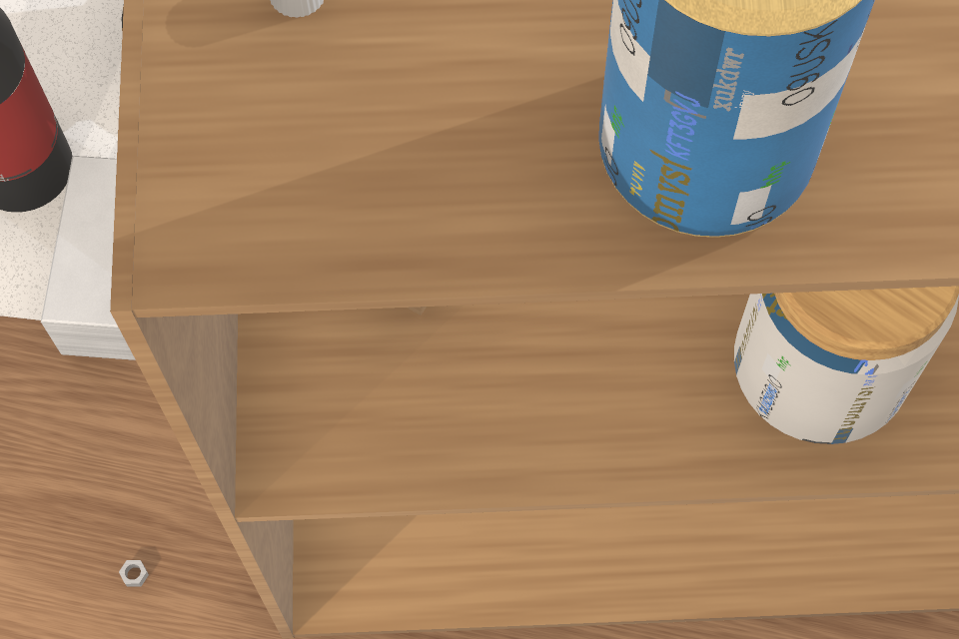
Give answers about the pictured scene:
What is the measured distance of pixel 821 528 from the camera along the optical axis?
0.954 meters

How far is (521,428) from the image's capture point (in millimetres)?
743

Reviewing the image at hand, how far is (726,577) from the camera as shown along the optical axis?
0.945 m

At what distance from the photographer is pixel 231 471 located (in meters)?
0.725

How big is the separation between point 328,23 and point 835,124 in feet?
0.527

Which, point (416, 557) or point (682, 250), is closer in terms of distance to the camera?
point (682, 250)

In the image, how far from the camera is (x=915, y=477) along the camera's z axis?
2.407ft

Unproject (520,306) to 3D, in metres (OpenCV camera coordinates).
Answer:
(0.018, -0.006, 0.764)

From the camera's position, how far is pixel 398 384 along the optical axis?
2.465ft

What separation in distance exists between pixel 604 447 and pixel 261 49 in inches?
10.15

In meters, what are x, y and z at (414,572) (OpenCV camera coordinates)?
(-0.035, 0.134, 0.947)

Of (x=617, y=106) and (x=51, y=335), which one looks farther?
(x=51, y=335)

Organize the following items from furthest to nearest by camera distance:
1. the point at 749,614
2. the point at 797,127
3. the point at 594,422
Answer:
the point at 749,614, the point at 594,422, the point at 797,127

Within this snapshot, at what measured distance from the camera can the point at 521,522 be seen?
95.7 cm

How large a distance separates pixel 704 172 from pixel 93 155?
24.94 inches

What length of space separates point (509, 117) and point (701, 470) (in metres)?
0.240

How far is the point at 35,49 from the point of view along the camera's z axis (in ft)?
3.538
